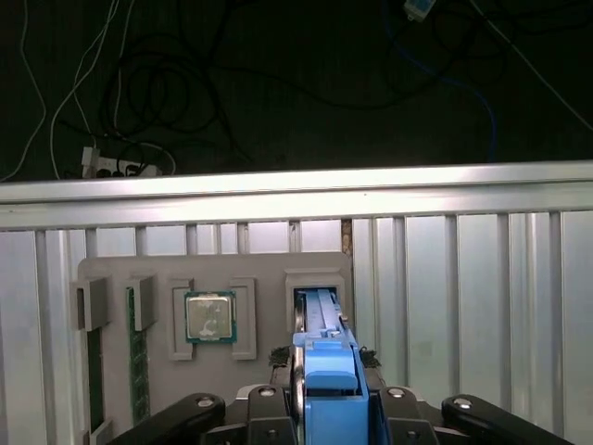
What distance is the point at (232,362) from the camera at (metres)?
0.276
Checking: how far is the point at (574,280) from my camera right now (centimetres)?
27.9
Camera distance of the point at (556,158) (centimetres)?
109.8
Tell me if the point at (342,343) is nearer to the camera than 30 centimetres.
yes
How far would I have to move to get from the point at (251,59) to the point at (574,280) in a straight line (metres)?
1.040
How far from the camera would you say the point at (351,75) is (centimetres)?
109.2
